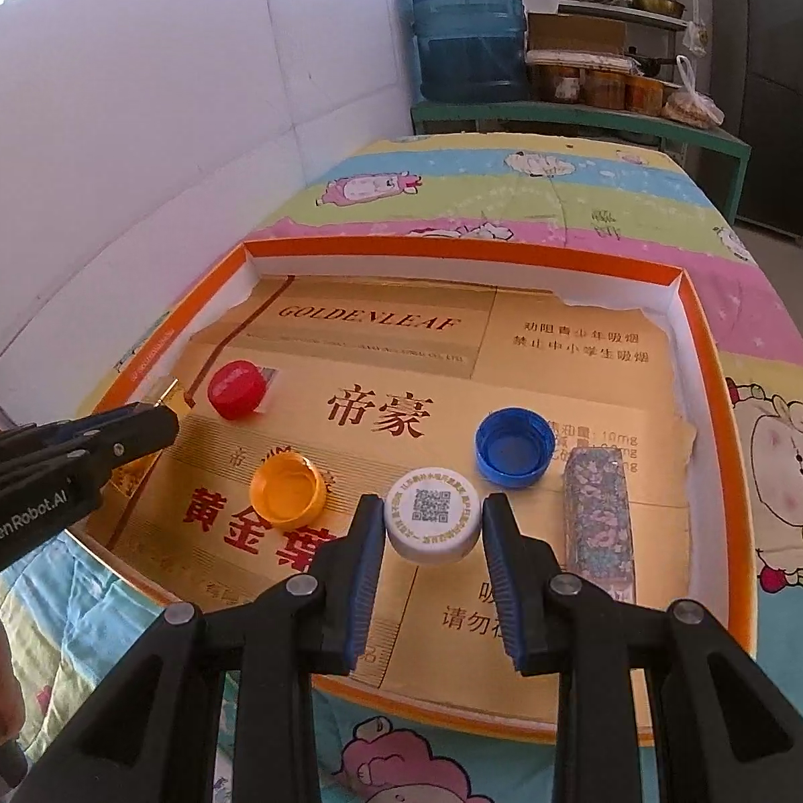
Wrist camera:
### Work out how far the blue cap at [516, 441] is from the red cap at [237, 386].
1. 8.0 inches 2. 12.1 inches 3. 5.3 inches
3.

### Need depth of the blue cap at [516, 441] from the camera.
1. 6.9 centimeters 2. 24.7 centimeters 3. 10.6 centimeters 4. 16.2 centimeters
4.

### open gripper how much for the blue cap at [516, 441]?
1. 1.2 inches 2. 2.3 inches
1.

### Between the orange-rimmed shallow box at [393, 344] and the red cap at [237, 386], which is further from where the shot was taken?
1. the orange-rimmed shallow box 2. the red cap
1.

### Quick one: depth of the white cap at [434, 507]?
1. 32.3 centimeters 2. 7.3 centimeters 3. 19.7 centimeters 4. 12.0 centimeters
4.

